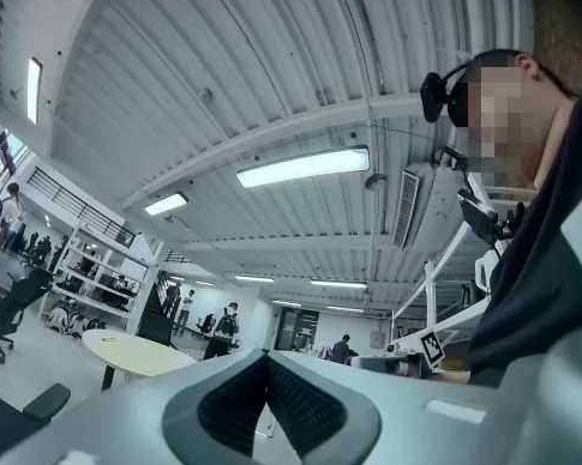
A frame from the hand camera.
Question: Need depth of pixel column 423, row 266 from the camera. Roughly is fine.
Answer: 3.2 meters

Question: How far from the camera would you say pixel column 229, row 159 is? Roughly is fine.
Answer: 2.1 meters

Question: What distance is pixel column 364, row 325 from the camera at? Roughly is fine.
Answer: 5.1 meters

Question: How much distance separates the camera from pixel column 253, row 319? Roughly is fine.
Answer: 5.3 meters

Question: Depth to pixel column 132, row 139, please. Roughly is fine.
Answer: 1.8 meters

